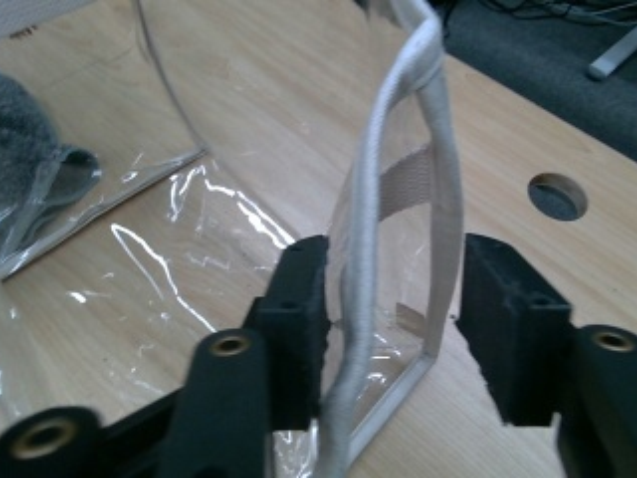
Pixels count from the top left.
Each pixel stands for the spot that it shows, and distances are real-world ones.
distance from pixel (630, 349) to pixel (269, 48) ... 434mm
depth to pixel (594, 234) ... 318mm
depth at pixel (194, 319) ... 294mm
